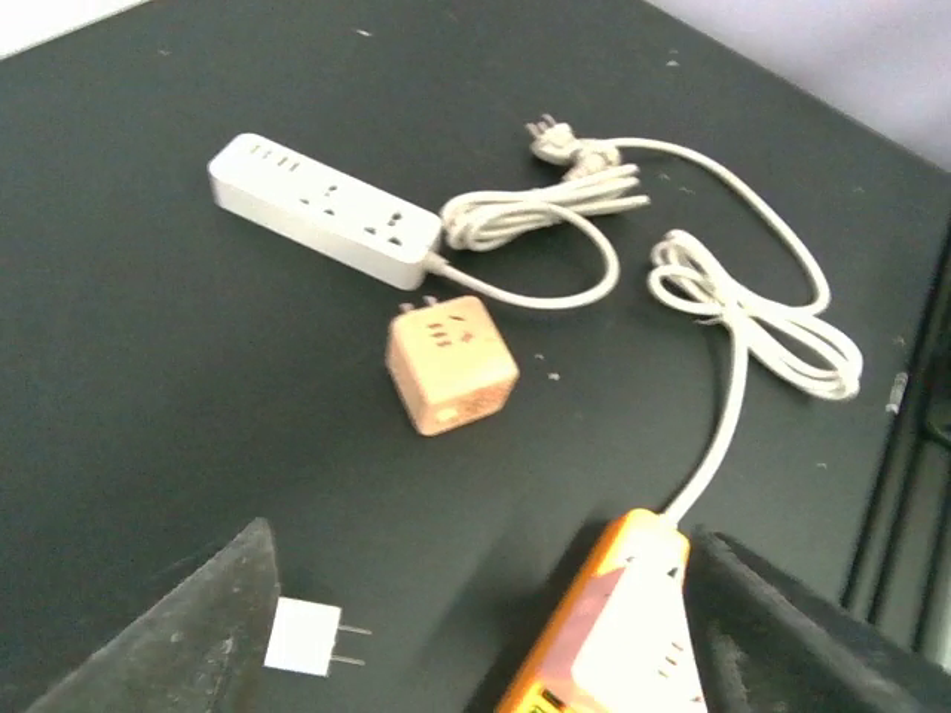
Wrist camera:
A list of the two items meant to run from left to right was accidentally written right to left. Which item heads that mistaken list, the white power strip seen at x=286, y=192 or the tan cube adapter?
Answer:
the tan cube adapter
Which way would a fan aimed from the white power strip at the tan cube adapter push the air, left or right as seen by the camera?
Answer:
right
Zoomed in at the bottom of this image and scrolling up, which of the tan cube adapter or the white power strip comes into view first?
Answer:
the tan cube adapter
